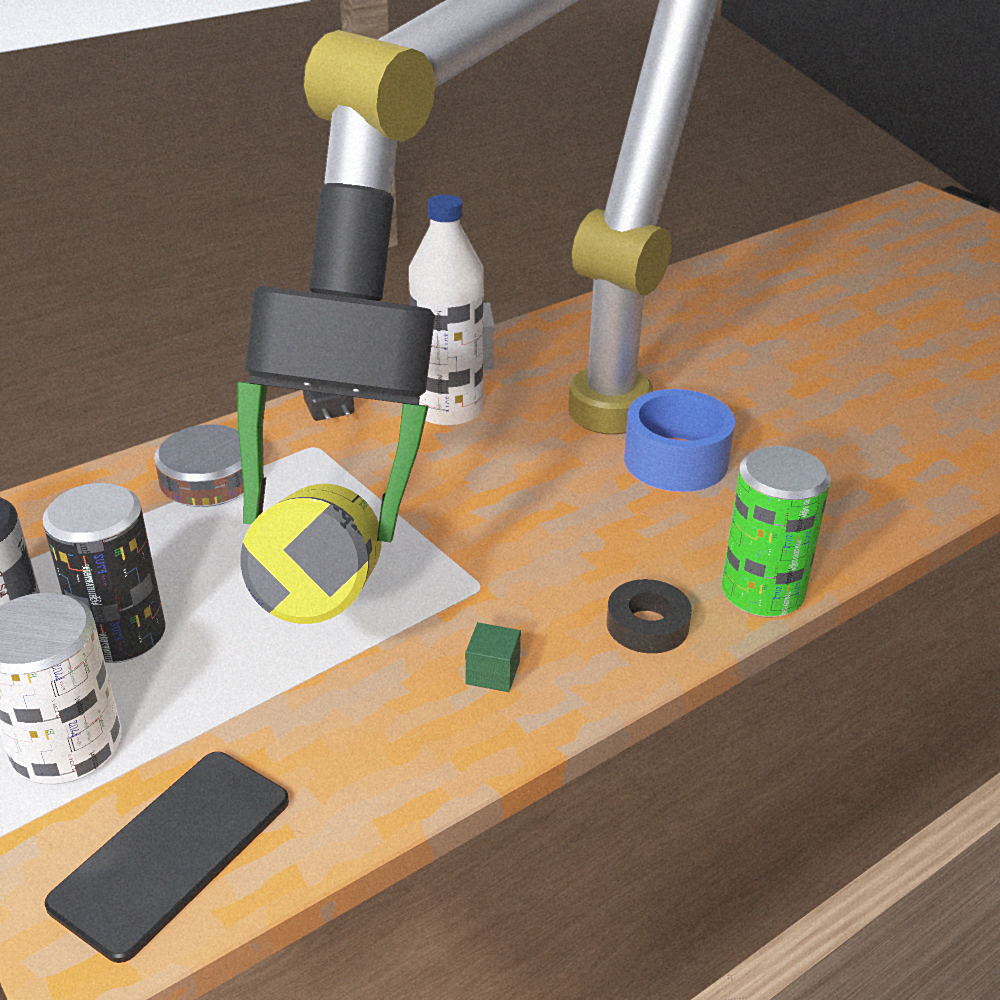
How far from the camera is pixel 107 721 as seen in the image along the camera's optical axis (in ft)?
2.63

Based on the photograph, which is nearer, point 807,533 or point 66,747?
point 66,747

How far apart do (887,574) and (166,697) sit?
0.57 meters

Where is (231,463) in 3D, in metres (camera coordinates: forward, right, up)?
(1.040, -0.230, 0.031)

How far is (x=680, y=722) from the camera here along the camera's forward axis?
2.01 metres

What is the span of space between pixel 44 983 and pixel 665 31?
0.83m

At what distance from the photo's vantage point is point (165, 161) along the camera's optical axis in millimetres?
3959

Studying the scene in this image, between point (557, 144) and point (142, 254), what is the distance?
4.893 feet

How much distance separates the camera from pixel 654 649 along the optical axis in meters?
0.91

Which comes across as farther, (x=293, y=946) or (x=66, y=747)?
(x=293, y=946)

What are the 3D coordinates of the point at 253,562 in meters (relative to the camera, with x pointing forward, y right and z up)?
(0.801, -0.163, -0.041)

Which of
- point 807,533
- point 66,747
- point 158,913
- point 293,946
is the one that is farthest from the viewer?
point 293,946

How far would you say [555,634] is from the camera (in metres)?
0.93

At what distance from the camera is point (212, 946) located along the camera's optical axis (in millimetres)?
710

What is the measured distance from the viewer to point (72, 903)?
72.2 cm

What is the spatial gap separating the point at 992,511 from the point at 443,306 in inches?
20.25

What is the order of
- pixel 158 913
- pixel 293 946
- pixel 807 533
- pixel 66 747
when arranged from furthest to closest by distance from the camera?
pixel 293 946 → pixel 807 533 → pixel 66 747 → pixel 158 913

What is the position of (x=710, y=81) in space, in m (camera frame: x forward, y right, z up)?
(4.678, 0.812, 1.614)

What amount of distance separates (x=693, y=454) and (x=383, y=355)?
0.34m

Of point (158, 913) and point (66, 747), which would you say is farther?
point (66, 747)

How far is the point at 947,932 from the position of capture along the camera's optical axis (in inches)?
25.84

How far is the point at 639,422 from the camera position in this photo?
1077 mm

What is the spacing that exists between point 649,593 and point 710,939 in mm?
941
